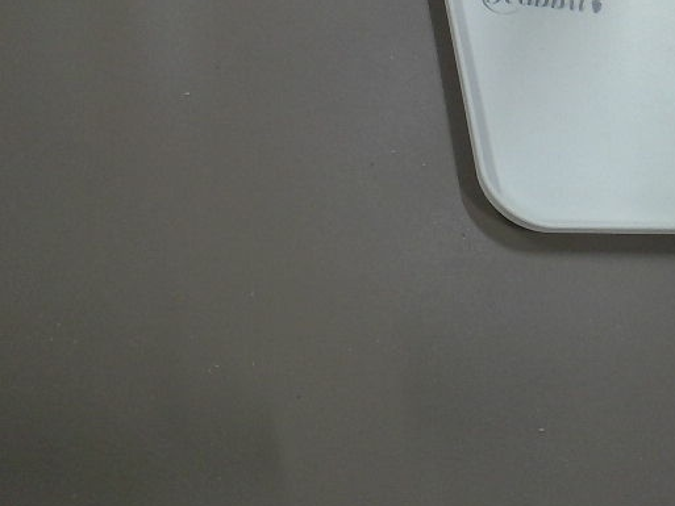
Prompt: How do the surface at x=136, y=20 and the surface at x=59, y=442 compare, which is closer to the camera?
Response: The surface at x=59, y=442

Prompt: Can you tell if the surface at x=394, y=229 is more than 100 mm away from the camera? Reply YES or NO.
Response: YES

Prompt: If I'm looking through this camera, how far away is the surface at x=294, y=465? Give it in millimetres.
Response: 246 mm

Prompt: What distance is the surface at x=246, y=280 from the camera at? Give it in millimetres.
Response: 277 mm

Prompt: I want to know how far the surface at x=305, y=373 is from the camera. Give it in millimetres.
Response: 263 mm

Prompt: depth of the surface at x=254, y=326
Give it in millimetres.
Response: 269 mm

